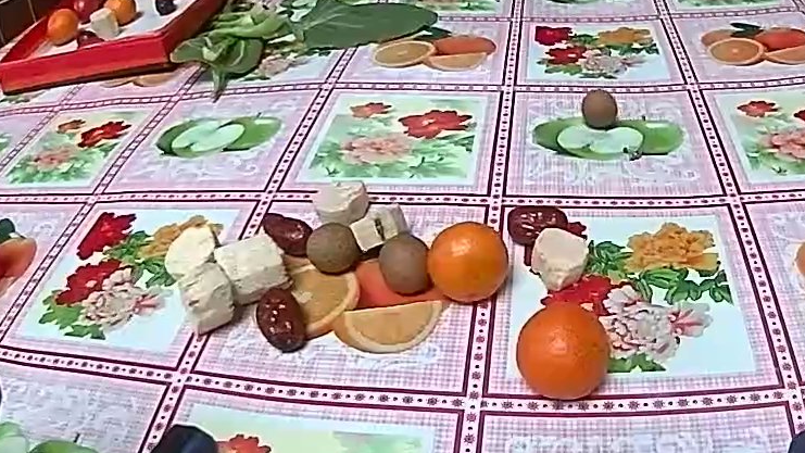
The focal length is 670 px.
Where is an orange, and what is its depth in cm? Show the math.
Pixel: (560, 351)
Edge pixels: (563, 302), (563, 400)
Size in the image = 400 - 302 = 98 px
Real size ≈ 3.2 cm
Distance = focal length × real size / size in the image = 670 × 3.2 / 98 = 21.9 cm
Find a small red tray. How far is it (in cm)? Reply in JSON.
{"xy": [28, 66], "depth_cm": 43.5}
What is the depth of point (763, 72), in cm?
39.7
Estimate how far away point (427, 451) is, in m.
0.212
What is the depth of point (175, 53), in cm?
41.3
